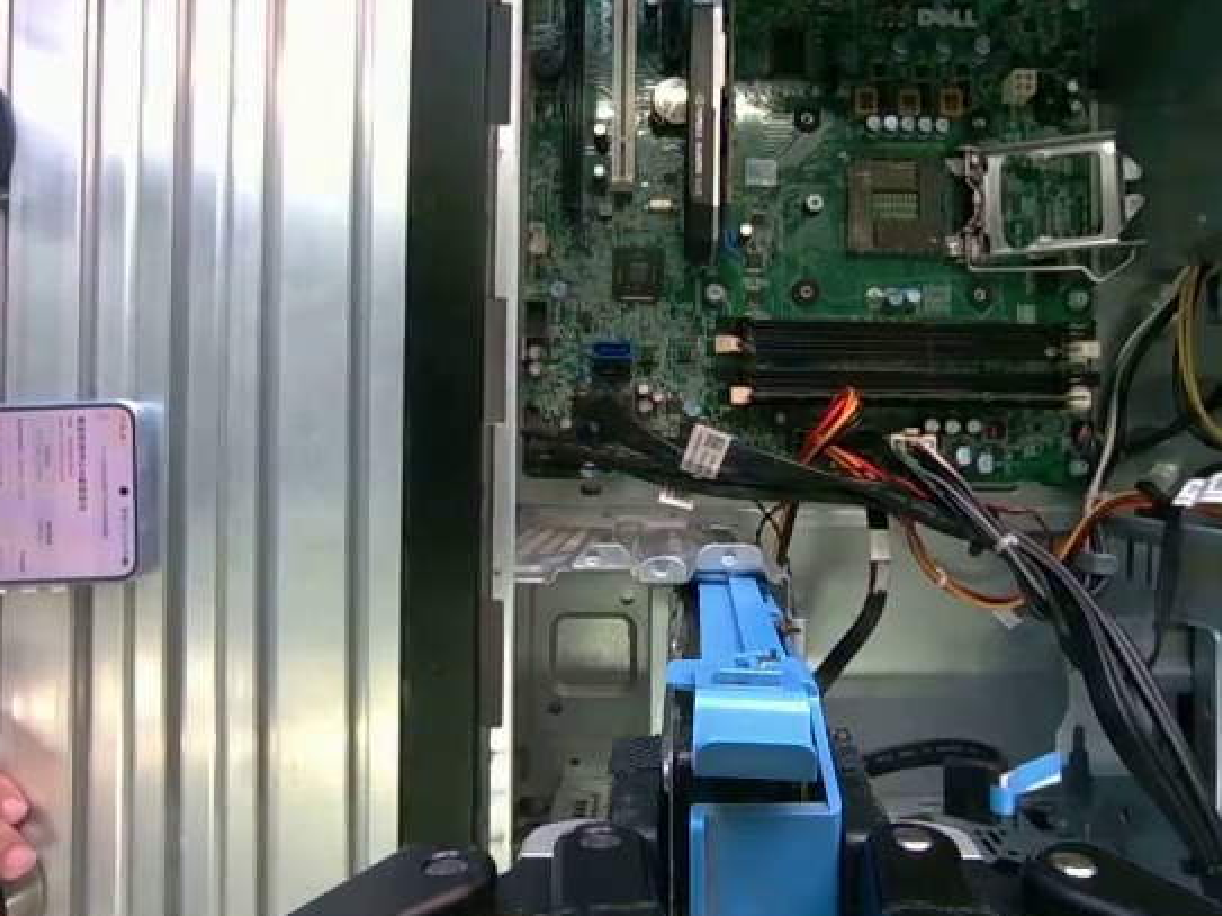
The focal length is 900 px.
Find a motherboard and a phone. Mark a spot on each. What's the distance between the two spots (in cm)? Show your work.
Motherboard: pixel (865, 165), depth ≈ 38.1 cm
Phone: pixel (43, 494), depth ≈ 37.5 cm
Offset across the image ≈ 37.6 cm
Depth offset = 38.1 - 37.5 = 0.6 cm
Distance = sqrt(offset across the image^2 + depth offset^2) = sqrt(37.6^2 + 0.6^2) = 37.6 cm
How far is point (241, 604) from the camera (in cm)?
38.6
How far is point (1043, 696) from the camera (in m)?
0.40
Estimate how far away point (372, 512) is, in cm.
38.8
